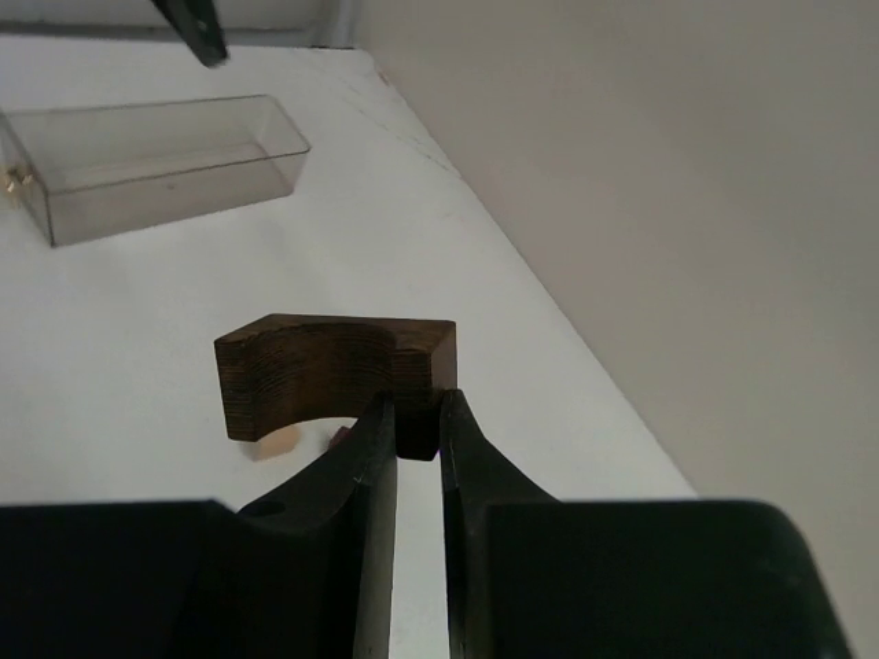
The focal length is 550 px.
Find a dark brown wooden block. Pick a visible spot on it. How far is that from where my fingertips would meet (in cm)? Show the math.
Where the fingertips would meet: at (423, 403), depth ≈ 14.9 cm
Dark brown wooden block: at (291, 370), depth ≈ 15.6 cm
Forward = object depth − fingertip depth = 15.6 − 14.9 = 0.7 cm
Right of the fingertips ≈ -3.8 cm
Down from the fingertips ≈ -0.9 cm
Distance = √(forward² + right² + down²) = √(0.7² + (-3.8)² + (-0.9)²) = 4.0 cm
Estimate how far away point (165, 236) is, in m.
0.458
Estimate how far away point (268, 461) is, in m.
0.400
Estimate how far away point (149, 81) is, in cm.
54.0
